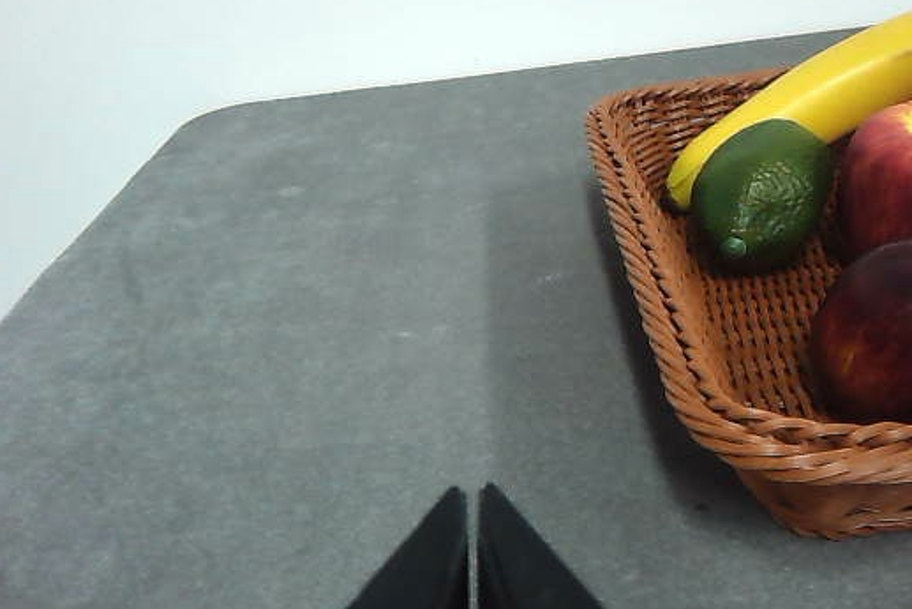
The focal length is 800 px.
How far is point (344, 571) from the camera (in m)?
0.26
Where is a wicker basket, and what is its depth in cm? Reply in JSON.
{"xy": [729, 334], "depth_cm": 32.6}
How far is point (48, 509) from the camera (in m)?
0.30
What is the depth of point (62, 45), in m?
0.69
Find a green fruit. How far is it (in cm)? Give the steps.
Position in the image: (761, 191)
Endpoints: (716, 258), (806, 129)
Span in pixels = sqrt((806 - 716)^2 + (258 - 129)^2) = 157 px
True span ≈ 7.0 cm
Depth = focal length * true span / span in pixels = 800 * 7.0 / 157 = 35.7 cm
